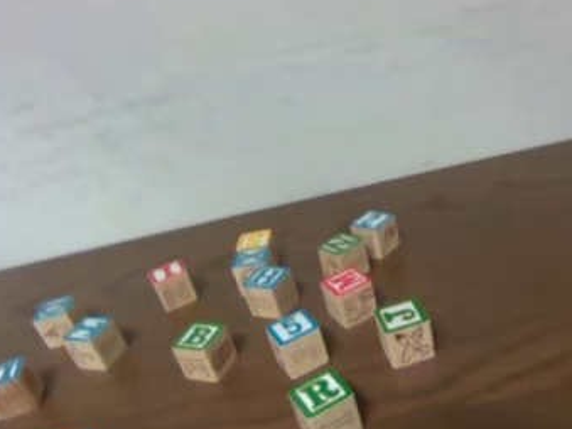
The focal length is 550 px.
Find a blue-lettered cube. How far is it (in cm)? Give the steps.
Position in the image: (296, 338)
Edge pixels: (275, 355), (321, 332)
Span in the image = sqrt((321 - 275)^2 + (355 - 332)^2) = 51 px
Real span: about 3.4 cm
Depth = focal length * real span / span in the image = 550 * 3.4 / 51 = 36.7 cm
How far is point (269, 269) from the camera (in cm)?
44.3
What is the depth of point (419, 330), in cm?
35.1
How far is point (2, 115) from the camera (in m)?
0.55
